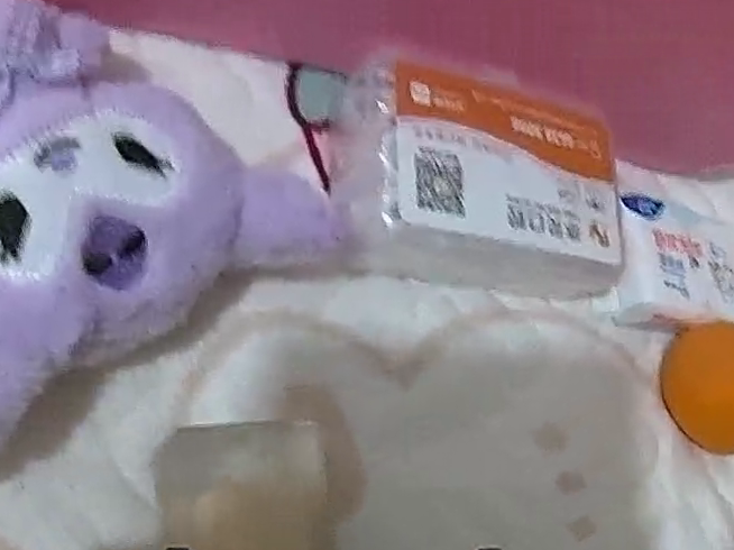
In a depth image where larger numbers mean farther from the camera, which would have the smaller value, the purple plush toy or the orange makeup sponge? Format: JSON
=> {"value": "the purple plush toy"}
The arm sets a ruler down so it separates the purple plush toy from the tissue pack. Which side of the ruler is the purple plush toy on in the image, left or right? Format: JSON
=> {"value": "left"}
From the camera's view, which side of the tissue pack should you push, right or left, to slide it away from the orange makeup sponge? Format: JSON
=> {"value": "right"}
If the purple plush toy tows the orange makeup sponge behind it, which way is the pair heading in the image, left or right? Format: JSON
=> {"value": "left"}
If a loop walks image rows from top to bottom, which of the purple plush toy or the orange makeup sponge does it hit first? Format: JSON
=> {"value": "the purple plush toy"}
